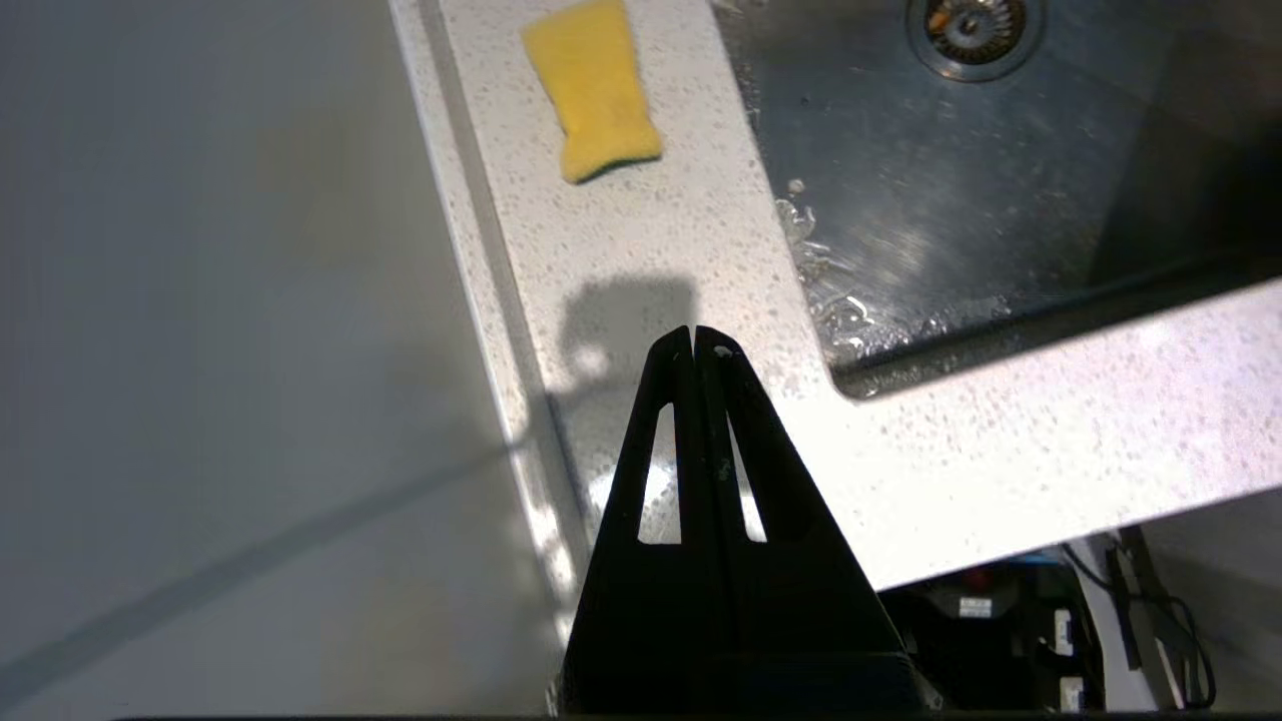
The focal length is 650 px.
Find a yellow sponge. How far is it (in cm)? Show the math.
Position in the image: (581, 51)
Edge pixels: (552, 100), (637, 75)
Size in the image = sqrt((637 - 552)^2 + (100 - 75)^2) = 89 px
Real size: about 4.9 cm
Depth = focal length * real size / size in the image = 650 * 4.9 / 89 = 35.8 cm
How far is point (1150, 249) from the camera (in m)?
0.538
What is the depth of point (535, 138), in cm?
37.9
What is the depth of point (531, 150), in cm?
37.9
